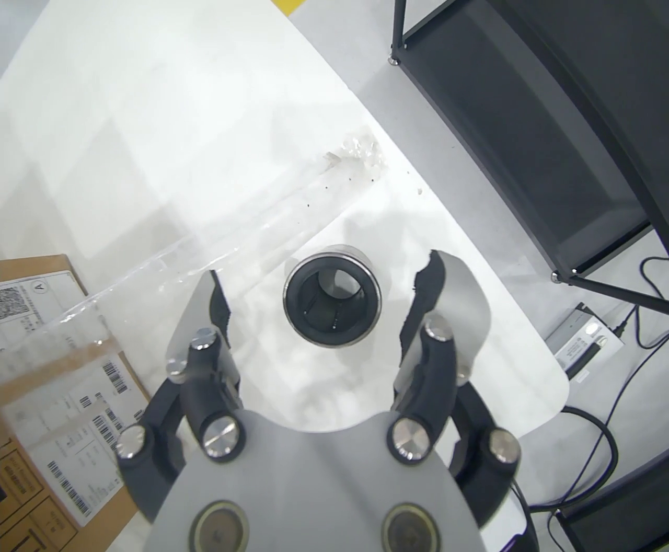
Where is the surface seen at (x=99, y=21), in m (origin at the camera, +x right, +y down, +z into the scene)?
(-0.207, -0.227, 0.198)

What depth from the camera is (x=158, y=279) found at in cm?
22.5

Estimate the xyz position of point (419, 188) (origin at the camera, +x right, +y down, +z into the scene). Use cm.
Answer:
(6.8, -5.6, 17.5)

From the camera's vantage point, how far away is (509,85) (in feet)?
1.906

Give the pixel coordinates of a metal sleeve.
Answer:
(332, 300)

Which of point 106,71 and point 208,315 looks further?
point 106,71

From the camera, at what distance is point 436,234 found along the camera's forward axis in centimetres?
17.8

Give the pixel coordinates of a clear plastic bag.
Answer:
(251, 225)

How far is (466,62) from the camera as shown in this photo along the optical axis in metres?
0.593

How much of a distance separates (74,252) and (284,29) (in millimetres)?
281

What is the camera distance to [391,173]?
0.580 feet

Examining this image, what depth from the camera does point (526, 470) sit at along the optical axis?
74.5 centimetres

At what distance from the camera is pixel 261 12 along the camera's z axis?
17.4cm

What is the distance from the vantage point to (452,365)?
0.225 ft

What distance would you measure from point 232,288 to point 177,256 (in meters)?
0.058

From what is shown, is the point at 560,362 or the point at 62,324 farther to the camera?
the point at 560,362

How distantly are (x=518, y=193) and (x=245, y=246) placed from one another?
0.746m

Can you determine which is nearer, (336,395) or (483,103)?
(336,395)

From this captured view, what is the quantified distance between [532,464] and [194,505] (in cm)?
117.5

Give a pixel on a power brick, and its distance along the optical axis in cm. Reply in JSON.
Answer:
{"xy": [580, 334], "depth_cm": 62.6}
